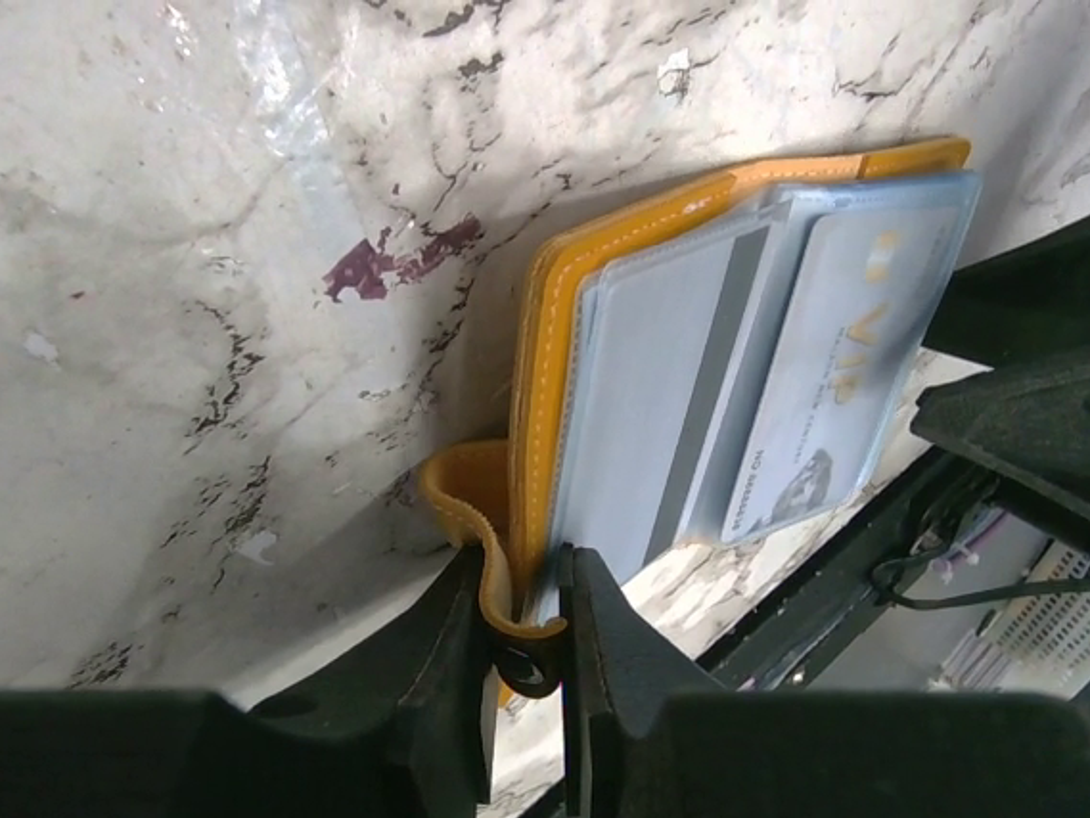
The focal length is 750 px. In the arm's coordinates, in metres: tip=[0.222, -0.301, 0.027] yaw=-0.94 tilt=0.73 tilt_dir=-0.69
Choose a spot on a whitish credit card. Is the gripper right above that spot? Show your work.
Whitish credit card: pixel (876, 267)
Spot straight below the gripper: (531, 564)
Offset right in the image ≈ 0.098 m
Offset up in the image ≈ 0.035 m
Image right, in the arm's axes = (cos(yaw), sin(yaw)) = (cos(-0.94), sin(-0.94)) = (0.590, -0.808)
Image up, in the arm's axes = (-sin(yaw), cos(yaw)) = (0.808, 0.590)
Move = offset right × image right + offset up × image up = 0.098 × (0.590, -0.808) + 0.035 × (0.808, 0.590) = (0.086, -0.059) m
Target = tip + move = (0.222, -0.301) + (0.086, -0.059) = (0.308, -0.360) m
Length of the move = √(0.086² + (-0.059)²) = 0.104 m
Lined up (within 0.02 m)? 0.104 ≥ 0.02, so no
